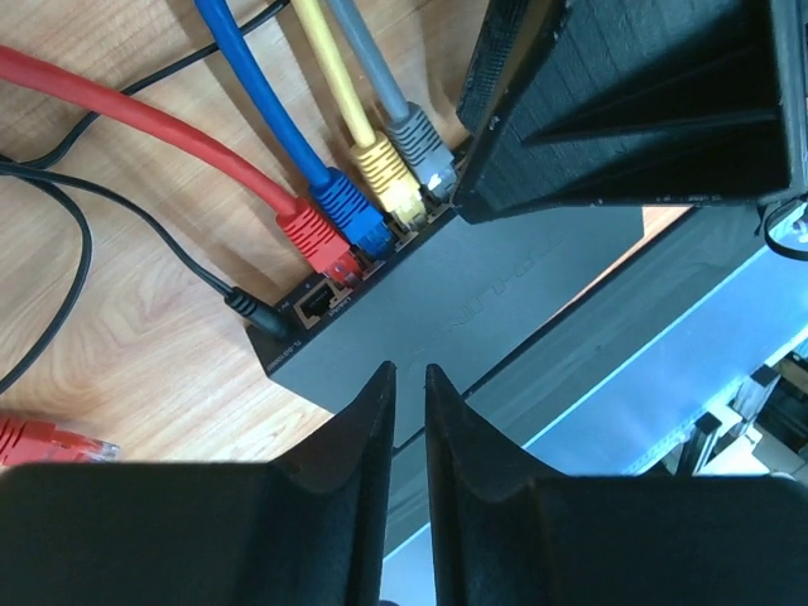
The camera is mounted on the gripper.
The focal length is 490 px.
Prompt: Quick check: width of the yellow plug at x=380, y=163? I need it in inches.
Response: 0.5 inches.

